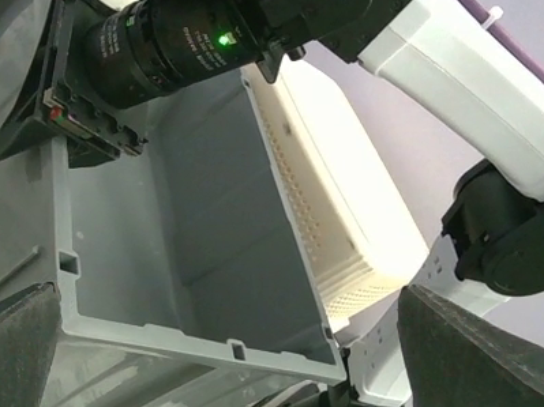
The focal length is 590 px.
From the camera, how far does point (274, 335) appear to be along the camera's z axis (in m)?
0.548

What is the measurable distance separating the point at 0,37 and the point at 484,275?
1.482 feet

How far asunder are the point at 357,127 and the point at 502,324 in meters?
0.361

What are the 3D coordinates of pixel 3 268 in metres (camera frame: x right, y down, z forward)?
(-0.174, 0.042, 0.367)

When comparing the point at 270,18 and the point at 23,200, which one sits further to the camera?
the point at 23,200

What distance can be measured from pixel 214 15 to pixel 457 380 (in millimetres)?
253

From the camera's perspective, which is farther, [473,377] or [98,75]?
[98,75]

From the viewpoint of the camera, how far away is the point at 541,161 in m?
0.388

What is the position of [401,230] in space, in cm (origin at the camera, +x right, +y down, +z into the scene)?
(16.6, 3.6, 77.0)

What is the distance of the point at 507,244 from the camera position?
16.38 inches

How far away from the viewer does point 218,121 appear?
0.667 metres

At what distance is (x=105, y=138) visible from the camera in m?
0.369

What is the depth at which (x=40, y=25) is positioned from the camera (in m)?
0.436

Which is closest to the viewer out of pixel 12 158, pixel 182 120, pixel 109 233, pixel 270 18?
pixel 270 18

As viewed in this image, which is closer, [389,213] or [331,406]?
[331,406]

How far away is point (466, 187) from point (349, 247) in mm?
196

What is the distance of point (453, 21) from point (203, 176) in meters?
0.385

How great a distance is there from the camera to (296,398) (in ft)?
2.214

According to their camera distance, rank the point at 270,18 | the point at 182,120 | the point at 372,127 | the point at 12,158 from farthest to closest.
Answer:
the point at 372,127 → the point at 182,120 → the point at 12,158 → the point at 270,18

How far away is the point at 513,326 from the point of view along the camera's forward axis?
871 mm

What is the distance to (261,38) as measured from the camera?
1.060 feet

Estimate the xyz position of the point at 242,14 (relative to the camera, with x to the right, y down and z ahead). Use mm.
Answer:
(-16, -101, 313)

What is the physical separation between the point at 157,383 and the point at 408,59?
276 mm
